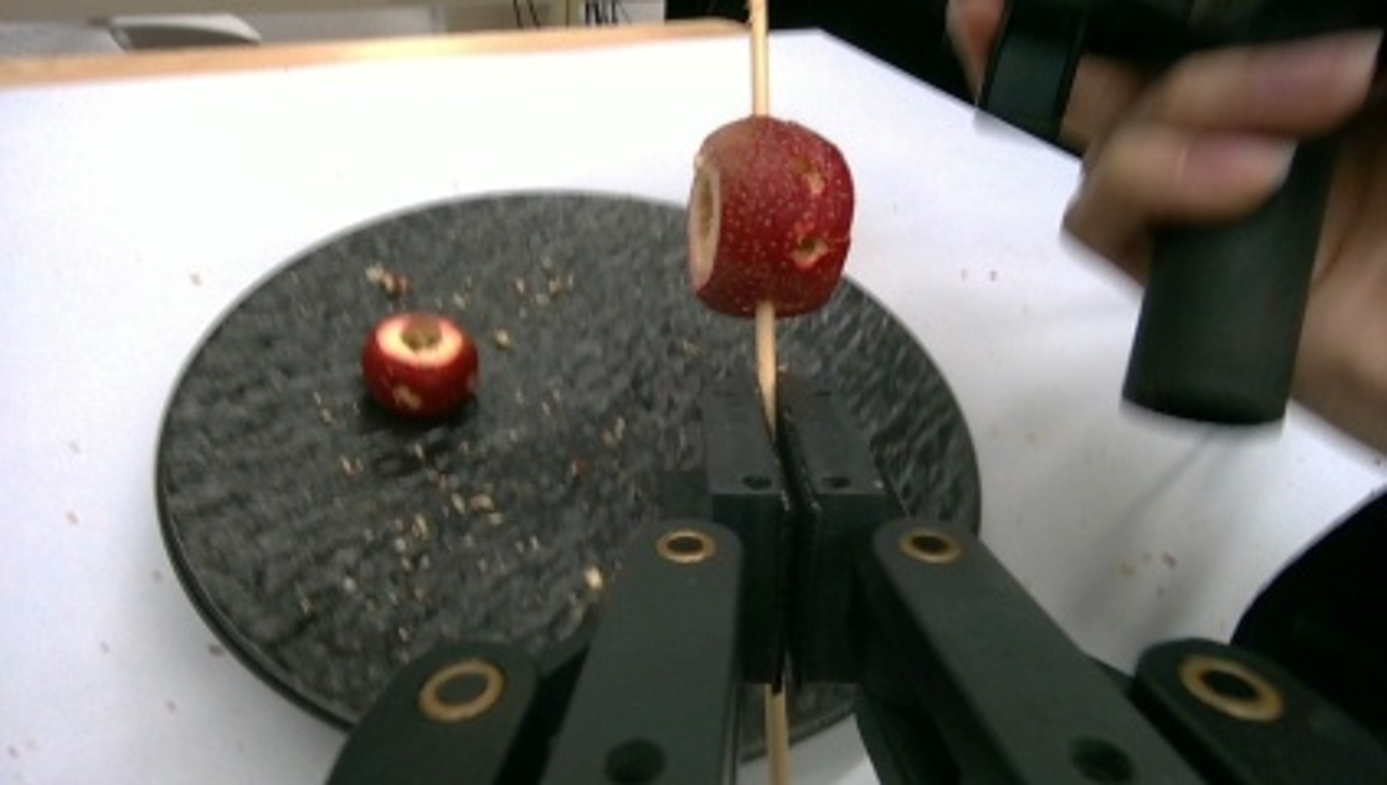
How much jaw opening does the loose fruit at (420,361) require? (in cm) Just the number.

2.8

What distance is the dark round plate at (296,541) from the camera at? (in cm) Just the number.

15.1

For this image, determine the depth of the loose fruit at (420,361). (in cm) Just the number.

18.3

